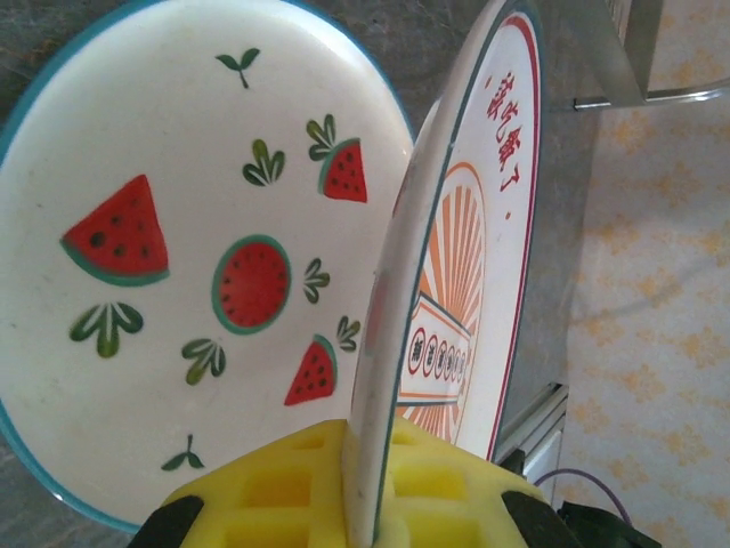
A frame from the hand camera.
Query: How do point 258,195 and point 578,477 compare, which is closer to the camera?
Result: It looks like point 258,195 is nearer.
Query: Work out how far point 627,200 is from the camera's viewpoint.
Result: Roughly 64.0 cm.
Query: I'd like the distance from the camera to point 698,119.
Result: It's about 58.2 cm away.
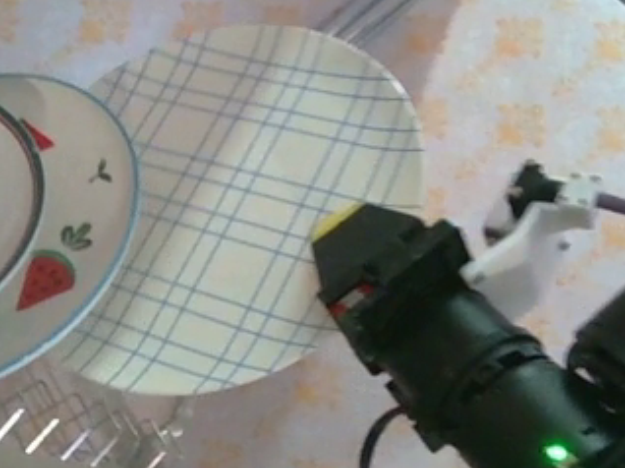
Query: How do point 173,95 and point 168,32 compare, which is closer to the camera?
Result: It looks like point 173,95 is nearer.
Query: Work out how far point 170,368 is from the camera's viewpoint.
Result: Roughly 39.9 cm.
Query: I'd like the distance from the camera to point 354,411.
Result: It's about 71.1 cm away.
